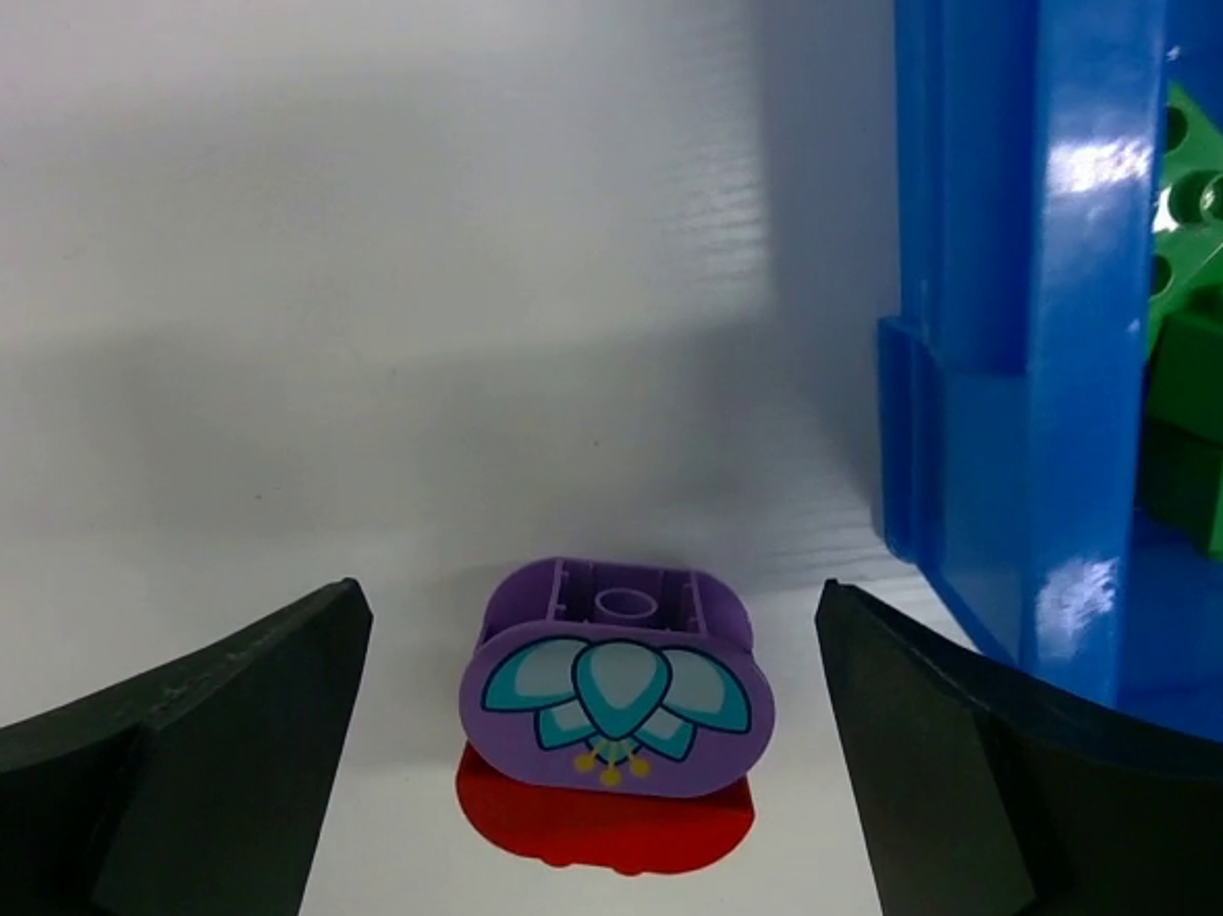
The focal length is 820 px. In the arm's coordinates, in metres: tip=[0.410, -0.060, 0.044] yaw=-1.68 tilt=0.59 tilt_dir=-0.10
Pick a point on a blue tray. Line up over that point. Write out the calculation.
Blue tray: at (1030, 98)
Going straight down, the gripper lands at: (596, 540)
Error right in the image ≈ 0.051 m
Error up in the image ≈ 0.077 m
Image right, in the arm's axes = (cos(yaw), sin(yaw)) = (cos(-1.68), sin(-1.68)) = (-0.109, -0.994)
Image up, in the arm's axes = (-sin(yaw), cos(yaw)) = (0.994, -0.109)
Move = error right × image right + error up × image up = 0.051 × (-0.109, -0.994) + 0.077 × (0.994, -0.109) = (0.071, -0.059) m
New position = tip + move = (0.410, -0.060) + (0.071, -0.059) = (0.481, -0.119) m
Length of the move = √(0.071² + (-0.059)²) = 0.092 m
Lined up to begin with (within 0.02 m)? 0.092 ≥ 0.02, so no
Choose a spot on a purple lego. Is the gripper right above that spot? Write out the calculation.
Purple lego: at (611, 680)
Going straight down, the gripper lands at: (596, 540)
Error right in the image ≈ 0.003 m
Error up in the image ≈ -0.019 m
Image right, in the arm's axes = (cos(yaw), sin(yaw)) = (cos(-1.68), sin(-1.68)) = (-0.109, -0.994)
Image up, in the arm's axes = (-sin(yaw), cos(yaw)) = (0.994, -0.109)
Move = error right × image right + error up × image up = 0.003 × (-0.109, -0.994) + (-0.019) × (0.994, -0.109) = (-0.019, -0.001) m
New position = tip + move = (0.410, -0.060) + (-0.019, -0.001) = (0.391, -0.061) m
Length of the move = √((-0.019)² + (-0.001)²) = 0.019 m
Lined up (within 0.02 m)? 0.019 < 0.02, so yes
